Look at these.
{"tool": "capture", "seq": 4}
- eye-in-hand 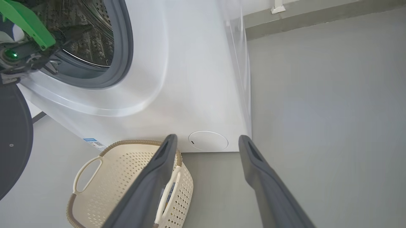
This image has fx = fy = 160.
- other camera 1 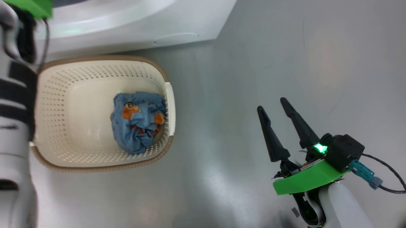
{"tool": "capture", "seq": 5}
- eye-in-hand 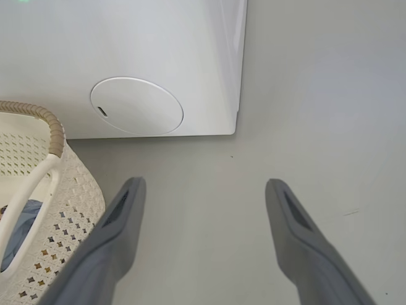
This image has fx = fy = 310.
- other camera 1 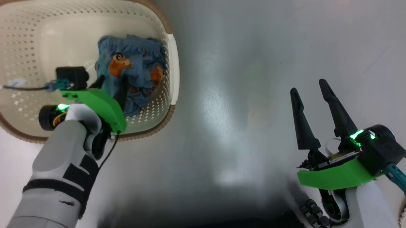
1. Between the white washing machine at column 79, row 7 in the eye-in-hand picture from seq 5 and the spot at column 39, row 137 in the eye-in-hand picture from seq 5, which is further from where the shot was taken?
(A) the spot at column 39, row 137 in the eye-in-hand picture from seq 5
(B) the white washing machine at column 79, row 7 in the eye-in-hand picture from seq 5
A
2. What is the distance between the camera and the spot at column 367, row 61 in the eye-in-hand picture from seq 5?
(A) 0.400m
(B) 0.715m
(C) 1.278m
A
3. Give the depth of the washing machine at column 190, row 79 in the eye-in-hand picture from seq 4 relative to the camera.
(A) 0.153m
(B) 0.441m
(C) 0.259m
C
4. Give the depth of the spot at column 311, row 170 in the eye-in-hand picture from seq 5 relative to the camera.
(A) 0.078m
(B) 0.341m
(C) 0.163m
B
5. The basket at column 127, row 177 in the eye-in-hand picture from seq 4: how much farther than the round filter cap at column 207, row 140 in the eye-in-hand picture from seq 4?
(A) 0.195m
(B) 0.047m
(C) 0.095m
C
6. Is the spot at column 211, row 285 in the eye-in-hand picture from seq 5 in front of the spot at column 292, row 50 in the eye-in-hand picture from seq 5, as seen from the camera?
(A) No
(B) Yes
B
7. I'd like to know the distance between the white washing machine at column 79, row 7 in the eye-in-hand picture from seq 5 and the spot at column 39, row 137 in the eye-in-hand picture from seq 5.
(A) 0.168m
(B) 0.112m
A
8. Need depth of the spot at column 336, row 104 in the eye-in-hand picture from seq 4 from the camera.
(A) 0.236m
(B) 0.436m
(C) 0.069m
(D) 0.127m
B
